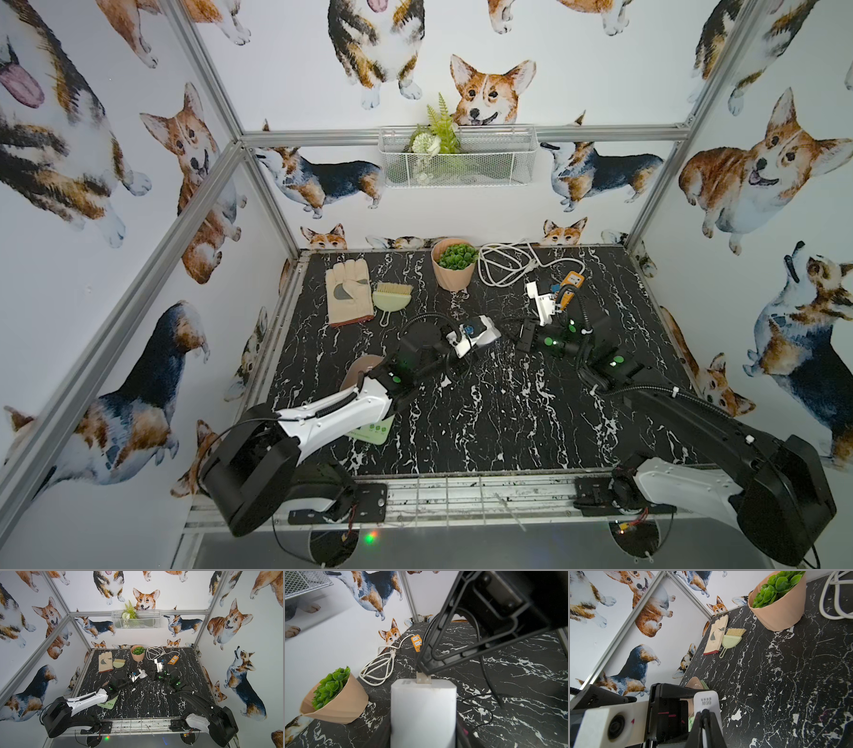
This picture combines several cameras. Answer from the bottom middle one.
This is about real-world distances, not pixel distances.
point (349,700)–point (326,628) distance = 302 mm
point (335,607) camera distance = 409 mm
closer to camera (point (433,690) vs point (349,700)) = point (433,690)
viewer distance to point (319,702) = 255 mm
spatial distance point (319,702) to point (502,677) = 508 mm
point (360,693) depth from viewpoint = 329 mm
